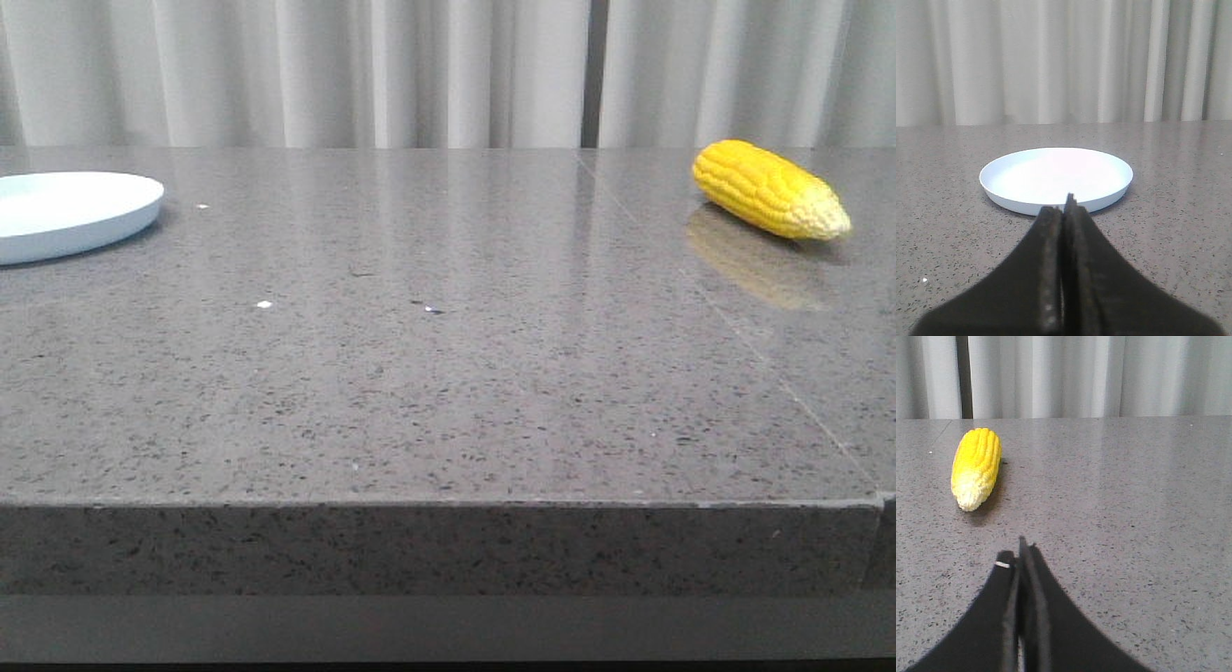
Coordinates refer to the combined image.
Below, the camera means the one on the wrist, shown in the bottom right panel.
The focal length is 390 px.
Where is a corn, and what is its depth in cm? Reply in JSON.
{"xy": [976, 467], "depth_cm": 37.6}
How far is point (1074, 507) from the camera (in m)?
0.380
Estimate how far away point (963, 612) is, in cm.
24.8
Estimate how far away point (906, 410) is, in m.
0.767
